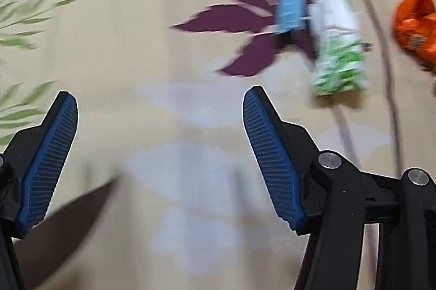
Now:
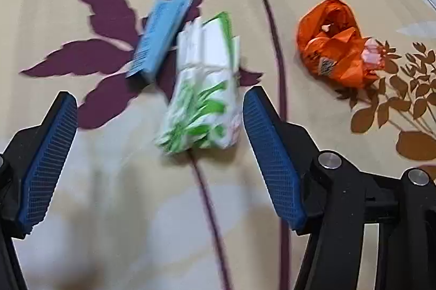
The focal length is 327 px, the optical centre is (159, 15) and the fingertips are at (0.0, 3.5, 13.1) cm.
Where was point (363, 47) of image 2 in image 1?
out of view
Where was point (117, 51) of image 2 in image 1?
[255, 16]
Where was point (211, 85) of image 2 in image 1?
[349, 43]
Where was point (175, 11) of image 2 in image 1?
out of view
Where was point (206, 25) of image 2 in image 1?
out of view
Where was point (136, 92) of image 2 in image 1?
[280, 49]
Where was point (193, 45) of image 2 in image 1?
[332, 12]
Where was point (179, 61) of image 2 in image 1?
[315, 26]
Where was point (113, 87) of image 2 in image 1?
[263, 43]
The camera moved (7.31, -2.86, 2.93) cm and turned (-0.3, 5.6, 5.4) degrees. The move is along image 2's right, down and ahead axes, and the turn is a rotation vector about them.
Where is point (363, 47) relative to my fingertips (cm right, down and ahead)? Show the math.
Match in image 1: out of view, so can't triangulate
Depth by eye ≈ 16.5 cm
Right of the camera ≈ 12.0 cm
Down from the camera ≈ 1.8 cm
From the fingertips = (right, down, depth) − fingertips = (12.0, 1.8, 16.5) − (0.0, 3.5, 13.1) = (12.0, -1.7, 3.4) cm
Between the fingers? no
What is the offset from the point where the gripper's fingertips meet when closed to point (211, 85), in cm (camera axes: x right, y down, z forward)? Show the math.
Match in image 1: (349, 43)
Lens distortion: too large to triangulate
Depth by eye ≈ 15.3 cm
Right of the camera = (x − centre x) × depth ÷ focal length = (211 − 159) × 15.3 ÷ 327 = 2.4 cm
Down from the camera = (y − centre y) × depth ÷ focal length = (85 − 15) × 15.3 ÷ 327 = 3.3 cm
From the fingertips = (right, down, depth) − fingertips = (2.4, 3.3, 15.3) − (0.0, 3.5, 13.1) = (2.4, -0.2, 2.2) cm
Between the fingers? no
